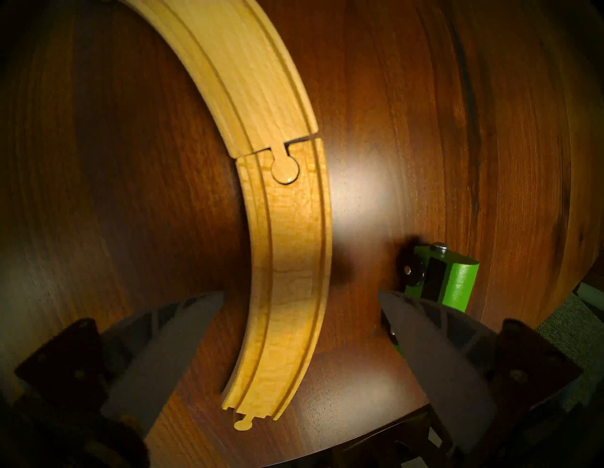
What's nearer the camera in this picture, the green train located at (x=447, y=277) or the point at (x=465, y=347)?
Answer:
point at (x=465, y=347)
I want to know how far the point at (x=264, y=345) is from the camera. In millimetres, please. Digits only.
Answer:
118
If I'm looking through this camera, how far away is the point at (x=369, y=290) in millimetres? Digits only.
Answer:
140
Give me the range from the camera to the point at (x=214, y=142). In millimetres, please. Digits only.
Answer:
101
